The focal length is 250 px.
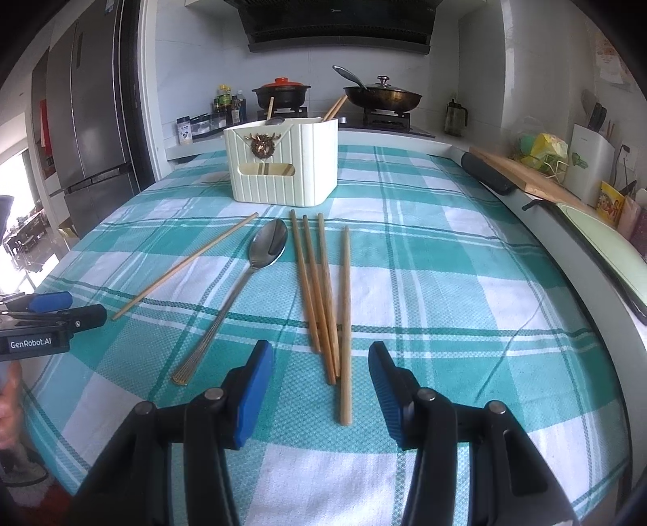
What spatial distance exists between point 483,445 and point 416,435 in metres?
0.024

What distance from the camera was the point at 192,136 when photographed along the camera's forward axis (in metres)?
0.799

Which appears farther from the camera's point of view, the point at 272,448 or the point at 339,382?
the point at 339,382

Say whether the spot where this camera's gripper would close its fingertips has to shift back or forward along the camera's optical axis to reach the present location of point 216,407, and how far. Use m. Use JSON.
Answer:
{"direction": "back", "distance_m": 0.062}

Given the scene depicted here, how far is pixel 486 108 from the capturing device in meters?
0.649

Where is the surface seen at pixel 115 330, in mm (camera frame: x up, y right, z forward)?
(-50, -202, 181)

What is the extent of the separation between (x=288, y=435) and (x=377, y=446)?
0.054 m

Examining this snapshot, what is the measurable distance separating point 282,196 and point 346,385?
0.292 metres

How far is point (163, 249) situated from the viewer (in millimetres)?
287

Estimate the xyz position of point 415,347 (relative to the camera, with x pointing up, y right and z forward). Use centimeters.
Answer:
(-5.2, 7.3, 17.4)

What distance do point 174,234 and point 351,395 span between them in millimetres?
321

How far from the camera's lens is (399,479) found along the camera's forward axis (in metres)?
0.101

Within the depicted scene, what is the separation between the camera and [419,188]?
0.431 m

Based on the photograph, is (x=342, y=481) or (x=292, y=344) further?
(x=292, y=344)

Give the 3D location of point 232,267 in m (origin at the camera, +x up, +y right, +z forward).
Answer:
(0.013, -0.093, 0.253)

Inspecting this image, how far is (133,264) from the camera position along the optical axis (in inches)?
10.38

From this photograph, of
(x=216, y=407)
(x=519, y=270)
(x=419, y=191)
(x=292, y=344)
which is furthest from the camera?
(x=419, y=191)

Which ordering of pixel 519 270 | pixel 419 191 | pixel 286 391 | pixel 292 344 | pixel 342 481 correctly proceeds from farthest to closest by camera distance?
pixel 419 191 → pixel 519 270 → pixel 292 344 → pixel 286 391 → pixel 342 481

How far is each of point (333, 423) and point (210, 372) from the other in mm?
93

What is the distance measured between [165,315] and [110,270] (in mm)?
166

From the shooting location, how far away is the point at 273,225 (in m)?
0.268

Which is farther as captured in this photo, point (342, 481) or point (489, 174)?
point (489, 174)

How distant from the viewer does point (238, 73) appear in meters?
0.951

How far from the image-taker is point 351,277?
0.781 feet

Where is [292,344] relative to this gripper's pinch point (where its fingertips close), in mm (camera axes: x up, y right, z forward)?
(-12, -21, 51)

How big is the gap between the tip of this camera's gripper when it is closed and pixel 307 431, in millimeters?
55

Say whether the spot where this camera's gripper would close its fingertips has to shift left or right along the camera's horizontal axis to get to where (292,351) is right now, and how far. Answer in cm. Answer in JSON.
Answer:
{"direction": "left", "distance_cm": 2.1}
